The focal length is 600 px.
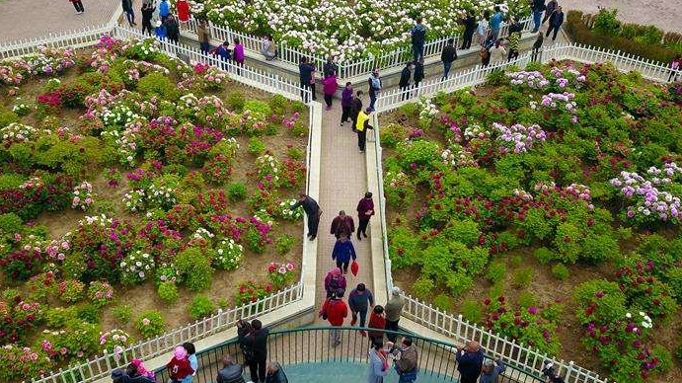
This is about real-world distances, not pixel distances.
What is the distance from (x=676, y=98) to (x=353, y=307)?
41.3 ft

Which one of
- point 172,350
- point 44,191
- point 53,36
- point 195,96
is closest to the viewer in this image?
point 172,350

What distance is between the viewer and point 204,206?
13.2 metres

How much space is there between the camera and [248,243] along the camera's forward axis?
12.8 meters

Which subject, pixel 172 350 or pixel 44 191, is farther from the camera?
pixel 44 191

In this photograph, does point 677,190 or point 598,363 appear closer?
point 598,363

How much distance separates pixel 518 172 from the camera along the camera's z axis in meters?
14.4

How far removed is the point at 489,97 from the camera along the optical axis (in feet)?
57.2

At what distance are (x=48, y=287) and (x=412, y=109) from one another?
10.1 m

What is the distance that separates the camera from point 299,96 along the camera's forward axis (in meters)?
17.5

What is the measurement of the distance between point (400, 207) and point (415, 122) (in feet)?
11.5

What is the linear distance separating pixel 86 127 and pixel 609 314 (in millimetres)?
12632

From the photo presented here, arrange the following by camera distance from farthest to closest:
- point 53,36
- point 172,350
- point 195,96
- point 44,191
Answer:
1. point 53,36
2. point 195,96
3. point 44,191
4. point 172,350

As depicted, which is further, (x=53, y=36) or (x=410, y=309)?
(x=53, y=36)

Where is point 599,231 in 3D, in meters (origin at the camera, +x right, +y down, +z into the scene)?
(5.66, 0.88, 13.20)

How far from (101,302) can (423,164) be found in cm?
802

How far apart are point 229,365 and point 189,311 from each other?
7.75 ft

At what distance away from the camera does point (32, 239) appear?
11972mm

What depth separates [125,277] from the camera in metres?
11.6

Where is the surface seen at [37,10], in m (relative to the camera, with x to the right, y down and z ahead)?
(-11.22, -6.70, 22.40)

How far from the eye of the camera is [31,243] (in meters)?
11.9

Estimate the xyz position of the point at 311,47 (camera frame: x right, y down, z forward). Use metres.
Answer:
(-0.91, -4.41, 18.63)

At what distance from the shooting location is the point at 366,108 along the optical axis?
17607 millimetres
